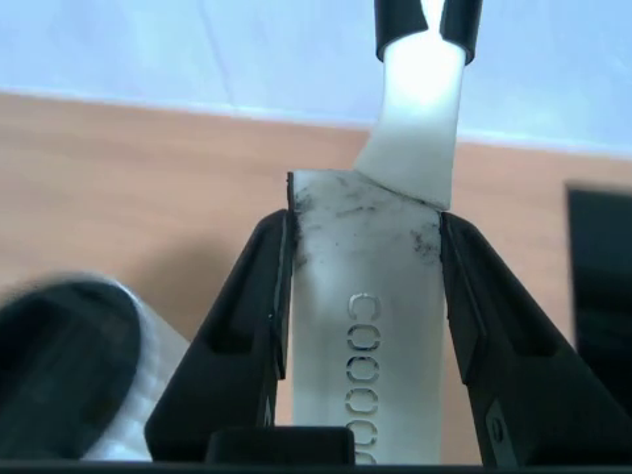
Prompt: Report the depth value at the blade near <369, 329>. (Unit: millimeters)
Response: Around 129mm.

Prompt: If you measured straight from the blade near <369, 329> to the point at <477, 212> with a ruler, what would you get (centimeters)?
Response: Around 48.8cm.

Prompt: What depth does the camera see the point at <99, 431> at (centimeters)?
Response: Estimated at 25.7cm.

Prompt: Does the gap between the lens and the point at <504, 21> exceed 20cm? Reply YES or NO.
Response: YES

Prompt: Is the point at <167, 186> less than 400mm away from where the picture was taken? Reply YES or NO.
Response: NO

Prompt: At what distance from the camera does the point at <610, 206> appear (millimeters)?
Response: Approximately 544mm.

